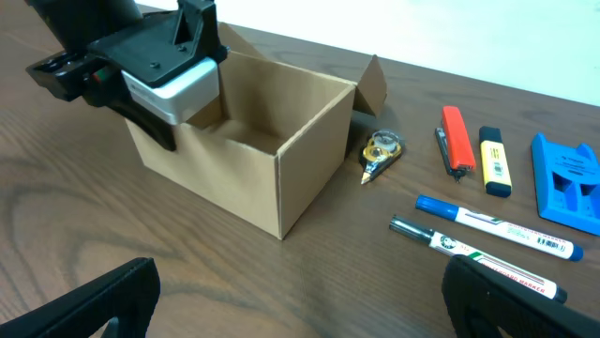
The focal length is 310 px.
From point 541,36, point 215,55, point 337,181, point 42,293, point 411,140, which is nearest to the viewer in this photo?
point 215,55

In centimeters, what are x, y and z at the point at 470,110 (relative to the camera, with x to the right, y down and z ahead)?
(26.3, -8.7, 45.9)

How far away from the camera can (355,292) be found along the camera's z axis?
0.24m

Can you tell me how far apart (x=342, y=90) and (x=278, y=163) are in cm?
12.9

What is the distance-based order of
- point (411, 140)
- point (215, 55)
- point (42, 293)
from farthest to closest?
point (411, 140), point (42, 293), point (215, 55)

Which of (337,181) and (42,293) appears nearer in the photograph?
(42,293)

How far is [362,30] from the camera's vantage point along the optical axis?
0.60 m

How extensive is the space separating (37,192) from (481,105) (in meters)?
0.60

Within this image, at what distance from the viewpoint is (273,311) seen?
23.3 centimetres

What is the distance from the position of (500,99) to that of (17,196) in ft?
2.16

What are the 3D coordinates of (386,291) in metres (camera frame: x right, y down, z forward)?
(0.072, 0.100, 0.245)

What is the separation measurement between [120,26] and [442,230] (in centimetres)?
31.1

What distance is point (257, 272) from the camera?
0.26m

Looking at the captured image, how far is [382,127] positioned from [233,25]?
1.714 feet

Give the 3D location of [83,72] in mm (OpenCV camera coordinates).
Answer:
(-131, -58, 185)

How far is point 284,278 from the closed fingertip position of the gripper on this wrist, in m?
0.17

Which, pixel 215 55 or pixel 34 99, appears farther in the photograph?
pixel 34 99

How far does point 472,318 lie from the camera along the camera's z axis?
0.08m

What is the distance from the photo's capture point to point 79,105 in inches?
17.98

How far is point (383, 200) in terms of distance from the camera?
0.32m

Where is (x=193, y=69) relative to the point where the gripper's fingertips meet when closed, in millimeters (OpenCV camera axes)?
(-61, -92, 84)

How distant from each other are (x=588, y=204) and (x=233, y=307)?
0.36m

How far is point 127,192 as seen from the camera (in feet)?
1.06

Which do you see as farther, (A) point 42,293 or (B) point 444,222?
(B) point 444,222

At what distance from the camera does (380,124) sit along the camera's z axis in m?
0.43

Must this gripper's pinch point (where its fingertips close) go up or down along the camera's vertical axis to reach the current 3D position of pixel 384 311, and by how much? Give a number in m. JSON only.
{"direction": "down", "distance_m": 0.076}

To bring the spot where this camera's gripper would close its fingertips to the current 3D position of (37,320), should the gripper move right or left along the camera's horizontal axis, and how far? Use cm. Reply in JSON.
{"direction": "left", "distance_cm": 4.9}
